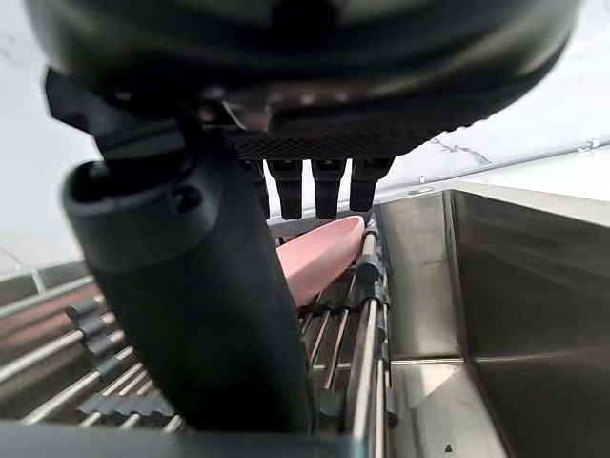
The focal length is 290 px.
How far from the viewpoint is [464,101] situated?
5.7 centimetres

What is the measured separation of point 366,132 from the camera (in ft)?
0.226

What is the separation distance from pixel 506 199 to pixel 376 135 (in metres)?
0.148

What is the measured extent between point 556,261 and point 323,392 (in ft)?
0.389

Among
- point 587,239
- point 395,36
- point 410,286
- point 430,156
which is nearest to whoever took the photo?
point 395,36

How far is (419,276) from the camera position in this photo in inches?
12.97

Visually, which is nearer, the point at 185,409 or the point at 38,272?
the point at 185,409

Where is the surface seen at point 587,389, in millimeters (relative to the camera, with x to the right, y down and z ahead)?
(111, 62, 112)

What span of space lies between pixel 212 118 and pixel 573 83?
533 mm

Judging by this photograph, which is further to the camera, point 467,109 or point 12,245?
point 12,245

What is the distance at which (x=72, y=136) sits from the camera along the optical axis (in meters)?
0.591

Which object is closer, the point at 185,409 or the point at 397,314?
the point at 185,409

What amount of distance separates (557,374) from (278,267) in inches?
6.04

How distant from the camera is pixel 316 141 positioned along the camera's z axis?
0.076 metres

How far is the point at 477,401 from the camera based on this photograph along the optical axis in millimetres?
279

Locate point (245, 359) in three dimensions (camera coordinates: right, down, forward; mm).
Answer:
(-14, 27, 62)

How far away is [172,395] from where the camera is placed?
0.061 metres

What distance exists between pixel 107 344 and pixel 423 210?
30.8cm

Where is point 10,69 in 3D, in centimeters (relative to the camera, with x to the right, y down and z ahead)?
(-61.9, -34.2, 57.0)

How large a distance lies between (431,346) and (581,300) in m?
0.259

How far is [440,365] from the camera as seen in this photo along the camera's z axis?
337mm

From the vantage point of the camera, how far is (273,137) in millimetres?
69

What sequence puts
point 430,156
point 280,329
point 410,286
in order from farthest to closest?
1. point 430,156
2. point 410,286
3. point 280,329
